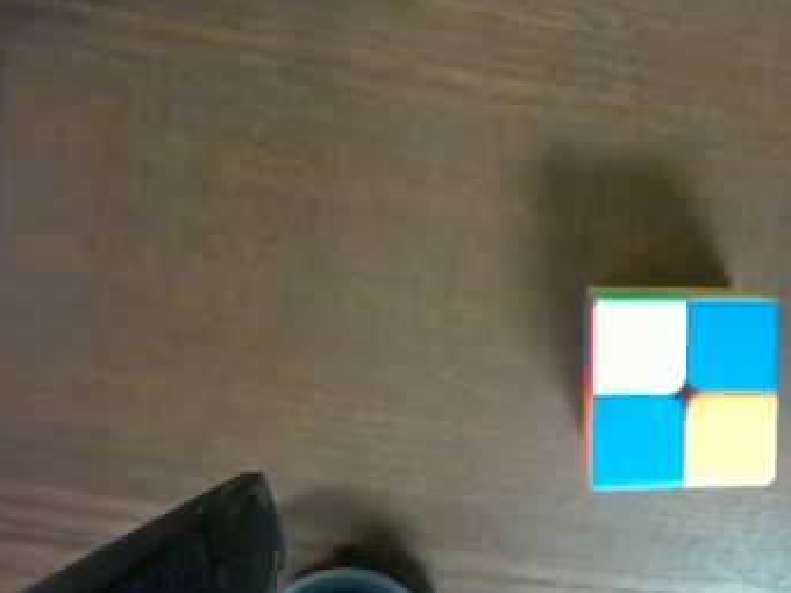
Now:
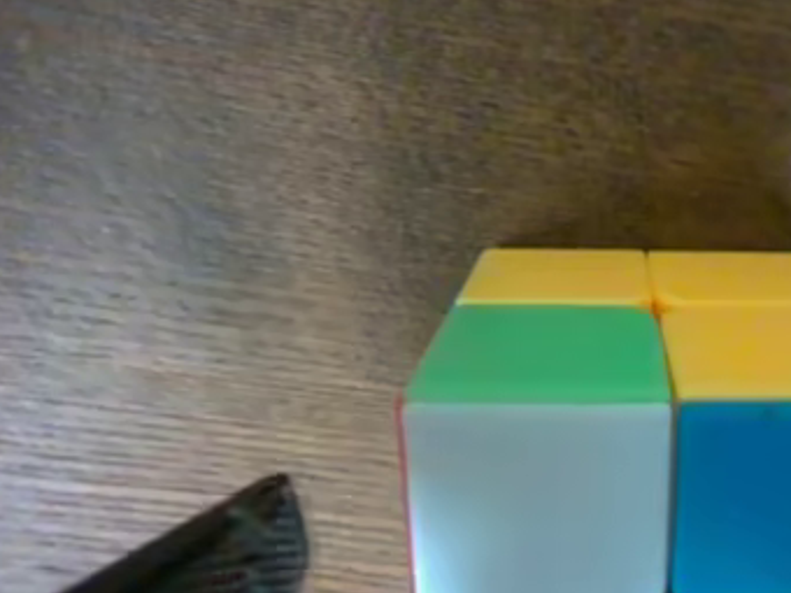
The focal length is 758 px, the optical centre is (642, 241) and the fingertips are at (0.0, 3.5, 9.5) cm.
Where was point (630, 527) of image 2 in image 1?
[673, 351]
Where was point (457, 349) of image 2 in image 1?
[605, 294]
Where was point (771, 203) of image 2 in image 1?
[711, 265]
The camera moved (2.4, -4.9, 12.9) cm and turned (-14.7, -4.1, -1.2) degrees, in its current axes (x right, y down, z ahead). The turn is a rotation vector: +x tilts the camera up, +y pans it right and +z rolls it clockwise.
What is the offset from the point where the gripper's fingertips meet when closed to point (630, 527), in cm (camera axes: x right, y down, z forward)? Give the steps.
Same point in image 1: (673, 351)
Lens distortion: small
Corrected for the turn = (673, 351) rotated by (14.7, 4.1, 1.2) degrees = (727, 157)
Disparity in y = 157 − 527 = -370 px
Pixels from centre = 157 − 241 = -84 px
Depth = (focal length × move down − pixels from centre × move ahead) / disparity = (758 × (-4.9) − (-84) × 12.9) / (-370) = (-3714.2 − (-1083.6)) / (-370) = -2630.6 / (-370) = 7.1 cm
Right of the camera = (x − centre x) × depth / focal length = (630 − 642) × 7.1 / 758 = -0.1 cm
Down from the camera = (y − centre y) × depth / focal length = (527 − 241) × 7.1 / 758 = 2.7 cm
From the fingertips = (right, down, depth) − fingertips = (-0.1, 2.7, 7.1) − (0.0, 3.5, 9.5) = (-0.1, -0.8, -2.4) cm
If I closed now, would that point be between the fingertips? maybe
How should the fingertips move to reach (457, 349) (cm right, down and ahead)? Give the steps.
Same point in image 1: (605, 294)
Lens distortion: small
Corrected for the turn = (605, 294) rotated by (14.7, 4.1, 1.2) degrees = (660, 98)
Disparity in y = 98 − 349 = -251 px
Pixels from centre = 98 − 241 = -143 px
Depth = (focal length × move down − pixels from centre × move ahead) / disparity = (758 × (-4.9) − (-143) × 12.9) / (-251) = (-3714.2 − (-1844.7)) / (-251) = -1869.5 / (-251) = 7.4 cm
Right of the camera = (x − centre x) × depth / focal length = (457 − 642) × 7.4 / 758 = -1.8 cm
Down from the camera = (y − centre y) × depth / focal length = (349 − 241) × 7.4 / 758 = 1.1 cm
From the fingertips = (right, down, depth) − fingertips = (-1.8, 1.1, 7.4) − (0.0, 3.5, 9.5) = (-1.8, -2.4, -2.1) cm
If I closed now, would that point be between the fingertips? no
